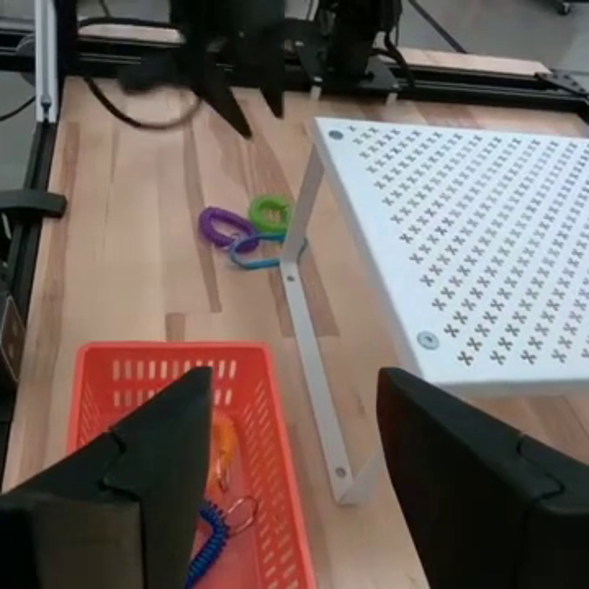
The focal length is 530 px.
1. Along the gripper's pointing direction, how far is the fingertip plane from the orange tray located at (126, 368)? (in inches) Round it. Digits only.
7
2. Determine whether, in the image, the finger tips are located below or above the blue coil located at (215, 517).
above
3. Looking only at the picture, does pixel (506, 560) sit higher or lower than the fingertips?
lower
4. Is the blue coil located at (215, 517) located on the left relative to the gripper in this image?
yes
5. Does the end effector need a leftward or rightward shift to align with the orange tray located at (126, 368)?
left
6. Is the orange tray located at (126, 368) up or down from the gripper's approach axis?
down
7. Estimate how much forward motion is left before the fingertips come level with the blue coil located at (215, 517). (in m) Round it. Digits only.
0.14
